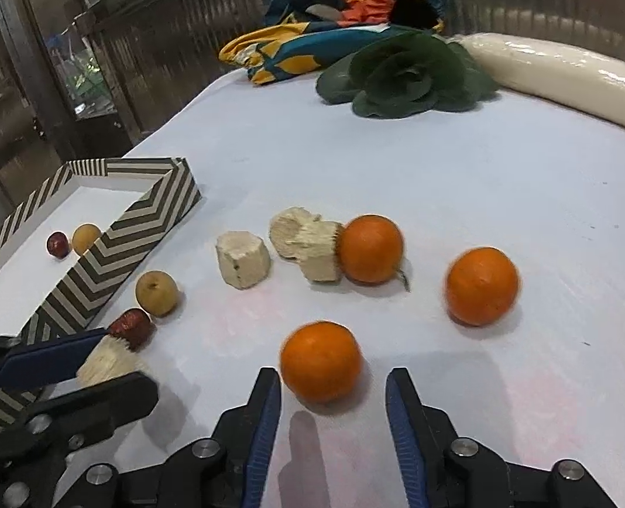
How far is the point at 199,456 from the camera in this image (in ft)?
0.233

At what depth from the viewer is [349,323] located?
0.532 feet

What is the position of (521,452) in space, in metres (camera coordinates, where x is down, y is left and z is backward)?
(0.072, -0.078, -0.103)

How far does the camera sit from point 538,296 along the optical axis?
0.149 m

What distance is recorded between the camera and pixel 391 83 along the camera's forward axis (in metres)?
0.315

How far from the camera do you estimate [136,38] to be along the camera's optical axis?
0.790 m

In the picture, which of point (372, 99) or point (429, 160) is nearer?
point (429, 160)

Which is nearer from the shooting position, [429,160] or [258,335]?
[258,335]

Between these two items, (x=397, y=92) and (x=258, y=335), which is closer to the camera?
(x=258, y=335)

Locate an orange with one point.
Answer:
(321,361)

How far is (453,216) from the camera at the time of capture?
19.8 centimetres

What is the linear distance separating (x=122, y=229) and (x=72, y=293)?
5.2 centimetres

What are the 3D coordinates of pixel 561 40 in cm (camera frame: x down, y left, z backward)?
(-34.1, -37.0, -38.2)

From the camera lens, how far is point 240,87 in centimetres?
47.6

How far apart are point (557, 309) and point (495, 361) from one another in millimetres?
46

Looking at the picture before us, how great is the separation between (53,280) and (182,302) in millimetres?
146

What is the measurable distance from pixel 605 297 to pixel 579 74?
256mm

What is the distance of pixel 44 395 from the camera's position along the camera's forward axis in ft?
0.470
